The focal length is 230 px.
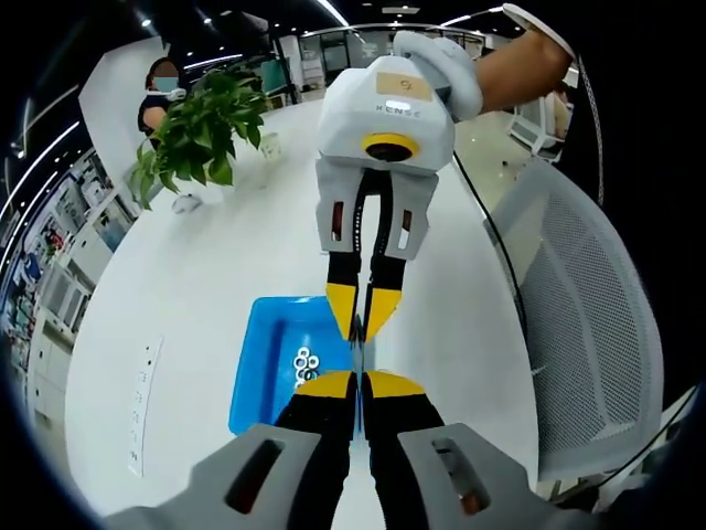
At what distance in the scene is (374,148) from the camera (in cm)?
9.9

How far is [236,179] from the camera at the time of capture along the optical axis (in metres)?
0.605

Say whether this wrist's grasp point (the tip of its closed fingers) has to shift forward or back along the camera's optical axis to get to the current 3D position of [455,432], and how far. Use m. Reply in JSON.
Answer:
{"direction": "back", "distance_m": 0.065}

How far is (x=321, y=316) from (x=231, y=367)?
0.150 metres

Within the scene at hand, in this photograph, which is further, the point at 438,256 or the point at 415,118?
the point at 438,256

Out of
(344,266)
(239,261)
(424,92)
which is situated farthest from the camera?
(239,261)

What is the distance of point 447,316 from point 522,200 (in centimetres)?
22.9

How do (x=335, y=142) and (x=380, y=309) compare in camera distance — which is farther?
(x=380, y=309)

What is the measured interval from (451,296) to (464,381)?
117 mm

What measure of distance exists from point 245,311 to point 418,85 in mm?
342

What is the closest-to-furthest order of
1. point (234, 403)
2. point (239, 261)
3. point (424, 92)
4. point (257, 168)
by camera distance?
point (424, 92), point (234, 403), point (239, 261), point (257, 168)

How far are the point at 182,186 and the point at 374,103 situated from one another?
0.660 metres

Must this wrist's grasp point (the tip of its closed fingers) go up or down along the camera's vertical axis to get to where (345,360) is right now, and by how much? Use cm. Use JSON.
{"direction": "down", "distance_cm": 5.2}

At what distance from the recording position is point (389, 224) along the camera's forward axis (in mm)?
157

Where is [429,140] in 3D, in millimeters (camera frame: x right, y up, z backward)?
(32, 55, -89)

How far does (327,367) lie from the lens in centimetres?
25.4

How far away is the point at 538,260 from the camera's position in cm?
28.6

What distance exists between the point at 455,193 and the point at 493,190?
5.148 ft

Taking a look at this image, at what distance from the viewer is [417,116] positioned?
0.081 m

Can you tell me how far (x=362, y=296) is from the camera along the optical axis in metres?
0.315

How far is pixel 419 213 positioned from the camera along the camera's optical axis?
0.153 meters

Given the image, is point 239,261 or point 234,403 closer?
point 234,403

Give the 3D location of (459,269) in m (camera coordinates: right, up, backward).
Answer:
(0.149, -0.006, -0.321)

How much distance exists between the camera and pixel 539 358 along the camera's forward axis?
0.827 feet

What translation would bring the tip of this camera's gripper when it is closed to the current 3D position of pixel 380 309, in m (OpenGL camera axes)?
(0.012, 0.028, -0.046)

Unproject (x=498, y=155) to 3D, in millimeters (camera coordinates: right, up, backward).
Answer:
(1543, 1220, -2022)

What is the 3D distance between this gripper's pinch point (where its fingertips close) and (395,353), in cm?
15.5
